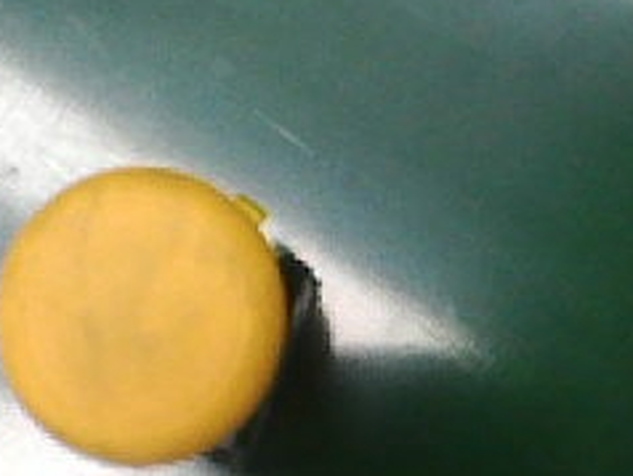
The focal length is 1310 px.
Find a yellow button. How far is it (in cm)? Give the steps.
Position in the image: (142, 288)
Edges: (140, 168), (140, 464)
Span in pixels = 464 − 168 = 296 px
Real span ≈ 3.6 cm
Distance from the camera = focal length × real span ÷ span in pixels = 1310 × 3.6 ÷ 296 = 15.9 cm
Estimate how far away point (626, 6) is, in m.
0.228
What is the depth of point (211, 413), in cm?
15.6
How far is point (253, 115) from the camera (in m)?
0.238
